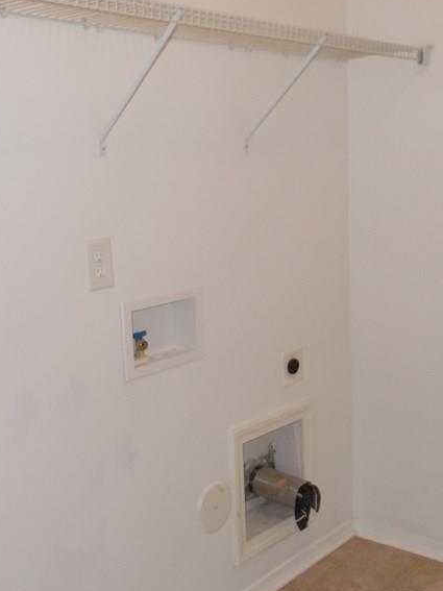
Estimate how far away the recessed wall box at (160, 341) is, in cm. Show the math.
Opposite edges: (195, 294), (128, 380)
Physical size ≈ 29.8 cm
Apparent size = √((195 - 128)² + (380 - 294)²) = 109 px
Focal length ≈ 800 px
Depth = focal length × physical size / apparent size = 800 × 29.8 / 109 = 218.7 cm
